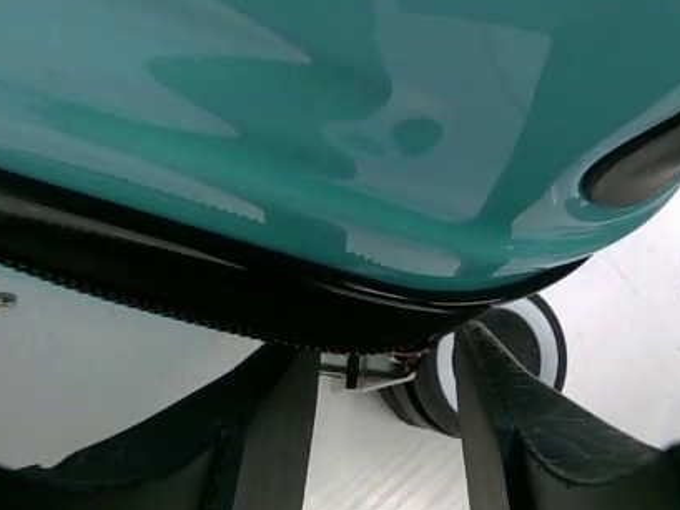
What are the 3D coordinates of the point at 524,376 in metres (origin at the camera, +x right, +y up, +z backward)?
(0.030, -0.020, -0.105)

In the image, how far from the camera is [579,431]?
0.266 feet

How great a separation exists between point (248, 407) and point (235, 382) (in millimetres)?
12

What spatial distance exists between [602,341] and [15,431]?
227mm

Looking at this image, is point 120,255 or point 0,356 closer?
point 120,255

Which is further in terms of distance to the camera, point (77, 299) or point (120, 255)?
point (77, 299)

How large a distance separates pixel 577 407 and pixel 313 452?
0.490ft

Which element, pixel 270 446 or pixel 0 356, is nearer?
pixel 270 446

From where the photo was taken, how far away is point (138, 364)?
0.701ft

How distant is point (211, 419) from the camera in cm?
9.1

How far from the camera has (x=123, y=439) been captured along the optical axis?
86mm

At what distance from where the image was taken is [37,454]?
19.8 cm

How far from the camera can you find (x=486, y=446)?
3.61 inches

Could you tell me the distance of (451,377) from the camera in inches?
8.25

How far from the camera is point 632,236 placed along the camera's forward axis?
0.307 m

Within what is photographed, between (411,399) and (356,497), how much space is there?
1.62 inches

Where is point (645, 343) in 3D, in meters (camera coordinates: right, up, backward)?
(0.142, -0.041, -0.293)

